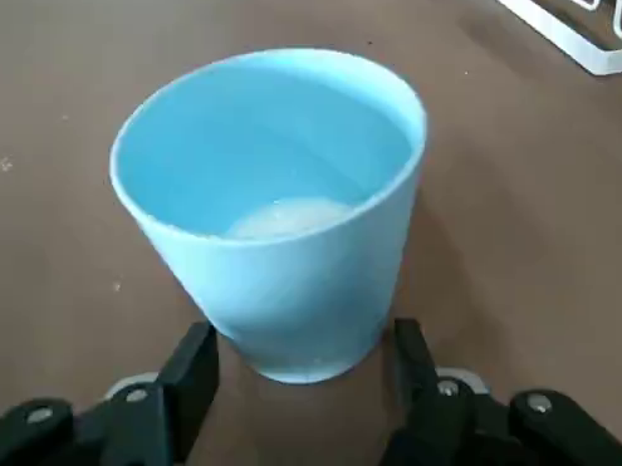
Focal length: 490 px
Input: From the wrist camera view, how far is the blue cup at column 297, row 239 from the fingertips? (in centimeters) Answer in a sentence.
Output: Distance from the claw tips to the blue cup at column 297, row 239 is estimated at 7.6 cm.
